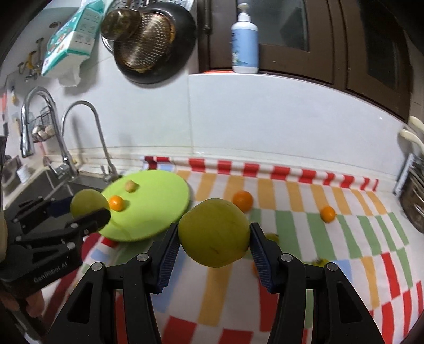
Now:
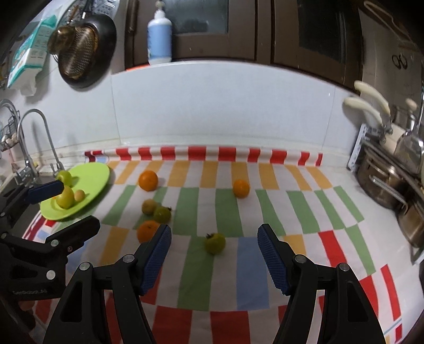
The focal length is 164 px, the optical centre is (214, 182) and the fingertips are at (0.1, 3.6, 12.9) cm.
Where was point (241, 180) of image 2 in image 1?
[330, 207]
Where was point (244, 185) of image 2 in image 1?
[332, 211]
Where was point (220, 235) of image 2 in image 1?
[328, 260]
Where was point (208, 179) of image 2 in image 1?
[296, 202]
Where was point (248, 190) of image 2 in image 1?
[334, 216]
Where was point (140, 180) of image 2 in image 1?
[236, 201]
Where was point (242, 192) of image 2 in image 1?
[331, 218]
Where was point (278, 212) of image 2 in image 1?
[355, 236]
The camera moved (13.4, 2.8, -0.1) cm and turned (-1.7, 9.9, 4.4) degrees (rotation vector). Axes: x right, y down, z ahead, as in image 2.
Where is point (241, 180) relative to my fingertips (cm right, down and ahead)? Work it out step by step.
In image 1: (330, 207)
Lens distortion: too large to triangulate
Depth by eye ≈ 30.3 cm
Right of the camera = (x − centre x) × depth / focal length = (241 − 214) × 30.3 / 164 = 5.0 cm
Down from the camera = (y − centre y) × depth / focal length = (180 − 182) × 30.3 / 164 = -0.4 cm
From the fingertips = (right, down, depth) − fingertips = (5.0, -0.4, 30.3) − (0.1, 3.6, 12.9) = (4.9, -4.0, 17.4) cm
Between the fingers? no
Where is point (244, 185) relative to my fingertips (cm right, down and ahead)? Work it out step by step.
In image 1: (332, 211)
Lens distortion: too large to triangulate
Depth by eye ≈ 29.5 cm
Right of the camera = (x − centre x) × depth / focal length = (244 − 214) × 29.5 / 164 = 5.4 cm
Down from the camera = (y − centre y) × depth / focal length = (185 − 182) × 29.5 / 164 = 0.5 cm
From the fingertips = (right, down, depth) − fingertips = (5.4, 0.5, 29.5) − (0.1, 3.6, 12.9) = (5.3, -3.1, 16.6) cm
Between the fingers? no
